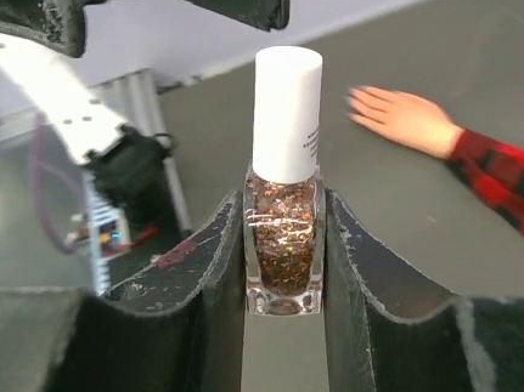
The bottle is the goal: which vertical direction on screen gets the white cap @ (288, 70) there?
down
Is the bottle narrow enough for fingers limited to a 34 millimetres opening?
yes
